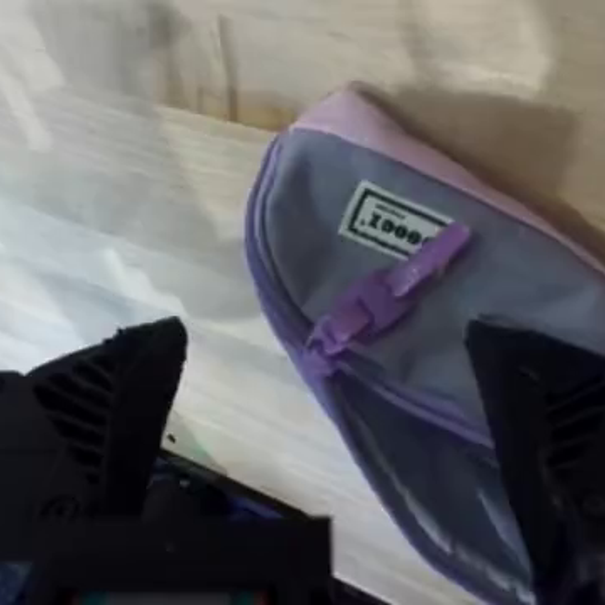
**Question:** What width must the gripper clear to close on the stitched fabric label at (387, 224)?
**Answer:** I'd estimate 0.8 in.

